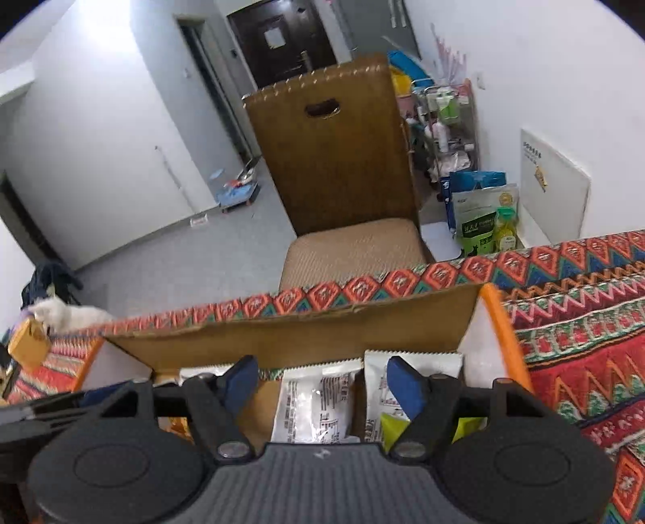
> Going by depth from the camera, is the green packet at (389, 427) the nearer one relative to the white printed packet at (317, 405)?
yes
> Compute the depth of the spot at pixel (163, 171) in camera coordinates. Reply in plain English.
Around 7.1 feet.
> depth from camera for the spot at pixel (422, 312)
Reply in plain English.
The spot at pixel (422, 312) sits about 0.5 feet away.
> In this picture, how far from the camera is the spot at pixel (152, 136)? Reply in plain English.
That's 6.3 feet.
